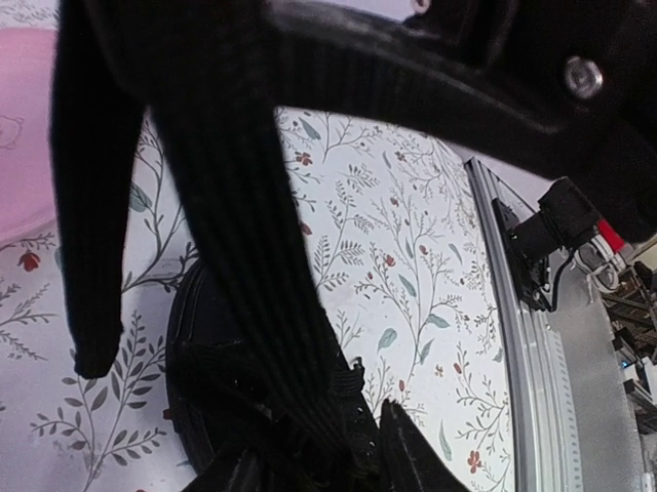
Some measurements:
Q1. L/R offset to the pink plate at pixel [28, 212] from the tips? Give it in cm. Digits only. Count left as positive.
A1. +15.8

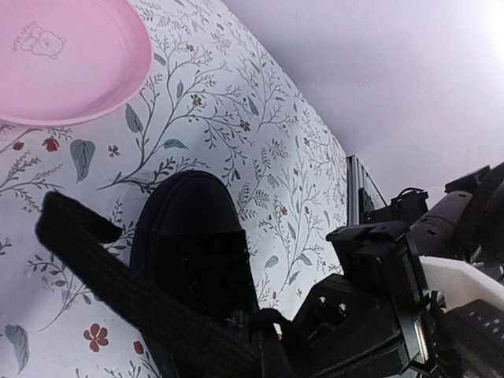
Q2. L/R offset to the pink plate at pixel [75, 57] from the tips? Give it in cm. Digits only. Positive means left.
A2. +14.7

